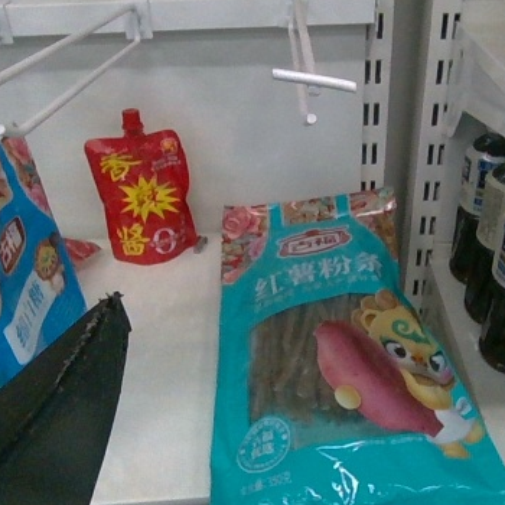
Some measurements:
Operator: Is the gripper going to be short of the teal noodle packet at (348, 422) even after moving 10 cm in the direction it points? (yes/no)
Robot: yes
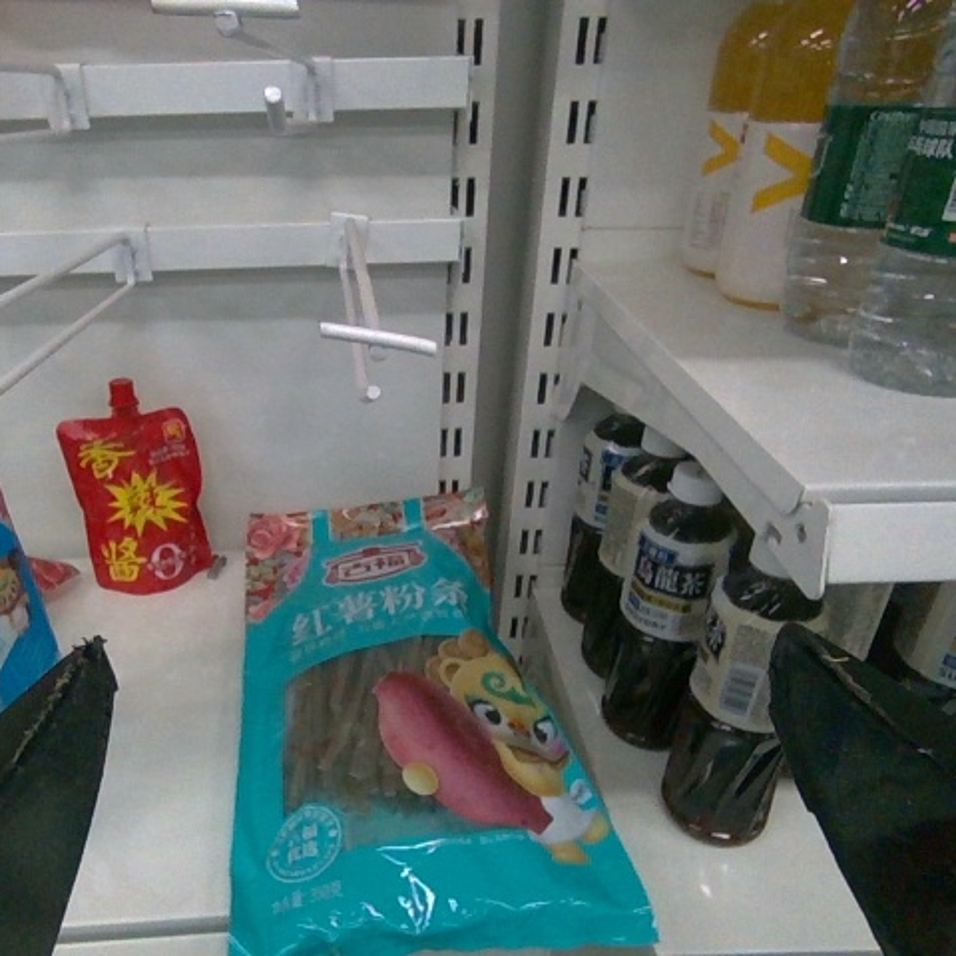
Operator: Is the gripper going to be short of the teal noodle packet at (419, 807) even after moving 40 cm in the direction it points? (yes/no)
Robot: no
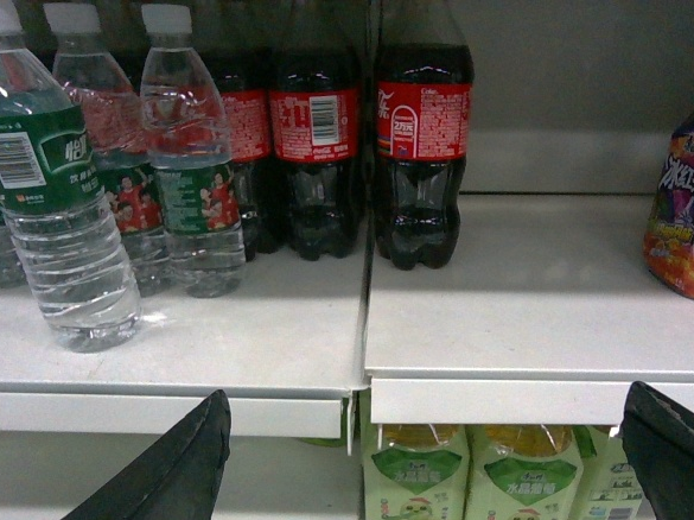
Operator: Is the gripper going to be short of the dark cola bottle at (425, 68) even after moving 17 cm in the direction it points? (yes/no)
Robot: yes
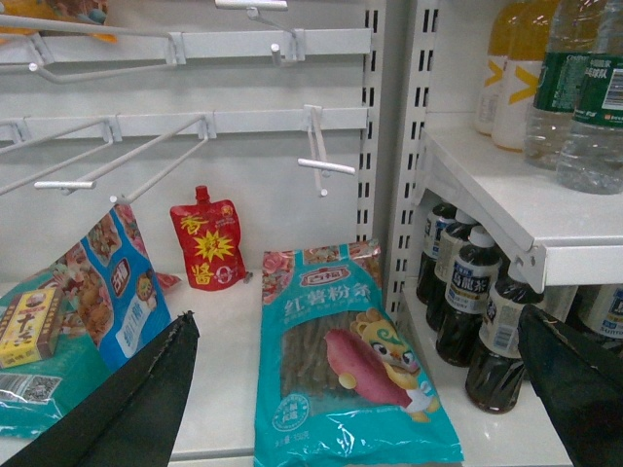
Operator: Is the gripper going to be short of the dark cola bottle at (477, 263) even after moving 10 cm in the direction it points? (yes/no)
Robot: yes
